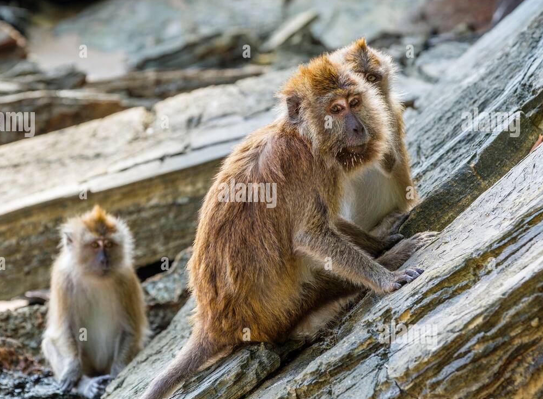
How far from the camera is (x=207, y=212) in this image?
16.5ft

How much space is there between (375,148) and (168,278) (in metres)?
4.28

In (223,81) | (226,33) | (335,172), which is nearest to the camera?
(335,172)

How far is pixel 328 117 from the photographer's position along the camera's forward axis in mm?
4948

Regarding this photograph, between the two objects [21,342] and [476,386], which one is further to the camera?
[21,342]

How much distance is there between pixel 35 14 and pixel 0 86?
8171mm

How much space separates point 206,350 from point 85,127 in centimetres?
673

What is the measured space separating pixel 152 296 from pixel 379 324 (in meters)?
4.63

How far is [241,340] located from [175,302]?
11.3 ft

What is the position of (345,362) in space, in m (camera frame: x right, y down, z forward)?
(0.43, 0.94, 4.37)

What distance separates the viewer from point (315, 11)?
56.0 feet

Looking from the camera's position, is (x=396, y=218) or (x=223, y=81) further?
(x=223, y=81)

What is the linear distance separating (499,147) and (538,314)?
76.8 inches

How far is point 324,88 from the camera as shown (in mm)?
4975

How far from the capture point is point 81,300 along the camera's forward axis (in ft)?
25.6

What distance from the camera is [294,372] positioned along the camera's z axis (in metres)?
4.75

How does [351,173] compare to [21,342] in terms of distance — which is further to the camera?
[21,342]

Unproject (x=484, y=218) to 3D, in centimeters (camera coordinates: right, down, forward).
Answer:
(129, 12, 460)

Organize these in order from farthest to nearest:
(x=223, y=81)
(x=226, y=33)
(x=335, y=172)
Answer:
(x=226, y=33), (x=223, y=81), (x=335, y=172)

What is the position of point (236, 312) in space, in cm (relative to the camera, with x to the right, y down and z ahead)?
(-23, 75, 495)

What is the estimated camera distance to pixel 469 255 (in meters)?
4.23

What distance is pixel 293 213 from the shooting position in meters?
4.94

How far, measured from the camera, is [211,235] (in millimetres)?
4962
